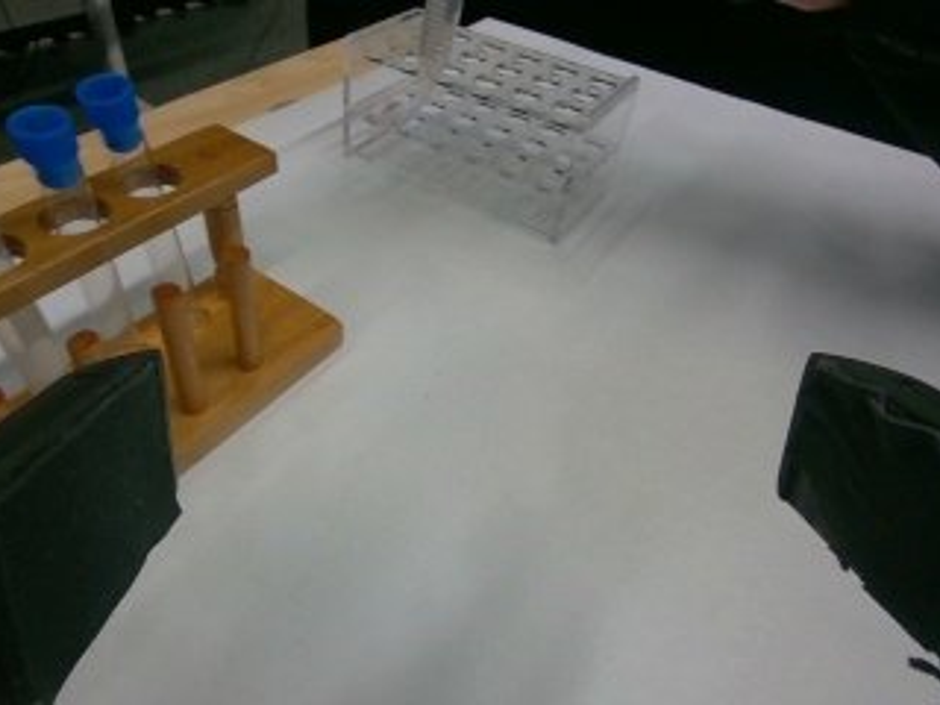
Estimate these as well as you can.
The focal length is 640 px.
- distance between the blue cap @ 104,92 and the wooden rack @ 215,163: 2 inches.
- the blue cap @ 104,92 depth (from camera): 8 inches.
